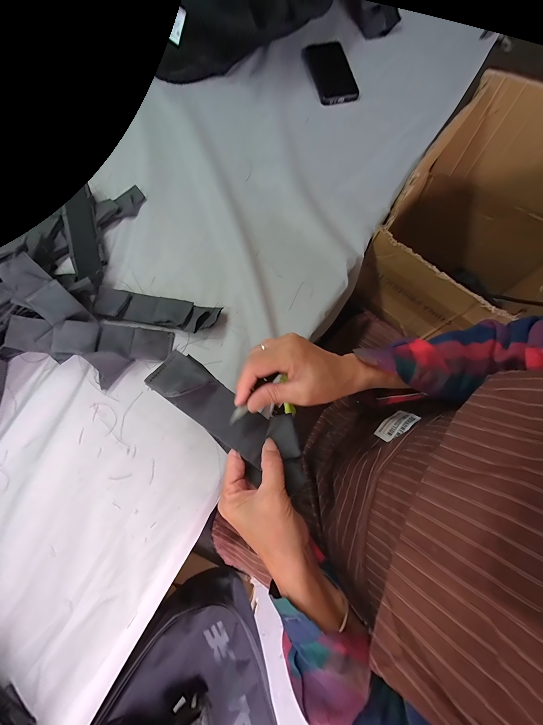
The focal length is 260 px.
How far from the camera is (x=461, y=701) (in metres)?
0.139

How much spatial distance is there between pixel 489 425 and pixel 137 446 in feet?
1.275

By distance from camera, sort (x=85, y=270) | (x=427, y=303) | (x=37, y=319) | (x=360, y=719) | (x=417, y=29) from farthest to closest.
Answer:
(x=417, y=29) > (x=427, y=303) > (x=85, y=270) > (x=37, y=319) > (x=360, y=719)

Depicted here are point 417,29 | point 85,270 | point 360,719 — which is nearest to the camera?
point 360,719

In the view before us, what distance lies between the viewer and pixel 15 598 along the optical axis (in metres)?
0.310

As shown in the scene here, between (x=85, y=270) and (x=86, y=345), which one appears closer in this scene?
(x=86, y=345)

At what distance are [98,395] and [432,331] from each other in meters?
0.581

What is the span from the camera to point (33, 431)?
35.9 cm

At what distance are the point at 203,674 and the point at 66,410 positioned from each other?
67.8 cm

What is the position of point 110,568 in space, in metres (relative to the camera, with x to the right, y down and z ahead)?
(-0.196, 0.249, 0.316)

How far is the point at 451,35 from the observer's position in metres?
0.436

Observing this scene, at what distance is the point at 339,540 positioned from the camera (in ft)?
1.084

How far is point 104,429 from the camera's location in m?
0.358

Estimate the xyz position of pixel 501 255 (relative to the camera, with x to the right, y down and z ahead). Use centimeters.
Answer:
(81.2, -37.7, 92.1)

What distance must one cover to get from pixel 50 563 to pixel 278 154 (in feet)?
2.278

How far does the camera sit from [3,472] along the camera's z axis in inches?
13.52

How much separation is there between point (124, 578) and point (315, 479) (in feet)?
0.908

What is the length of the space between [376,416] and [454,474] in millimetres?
206

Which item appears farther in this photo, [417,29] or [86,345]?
[417,29]

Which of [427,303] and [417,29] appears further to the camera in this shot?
[417,29]

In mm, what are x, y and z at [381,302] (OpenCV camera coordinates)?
(225, -122, 532)

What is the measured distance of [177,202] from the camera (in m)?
0.453

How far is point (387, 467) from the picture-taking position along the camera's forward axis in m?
0.306
